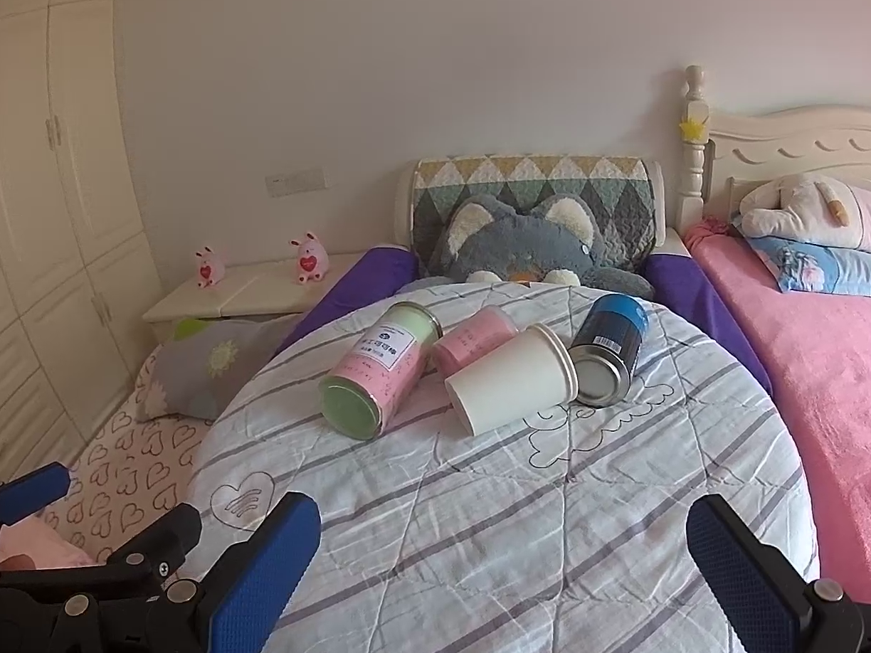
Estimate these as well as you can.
How far does the camera sit from the pink cup in cm?
39
Not the length, the width: how wide is the green-lidded can in cm?
6
Find which of the green-lidded can and the round bench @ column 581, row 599 lies farther from the camera.
green-lidded can
depth of the blue tin
Measure in cm.
36
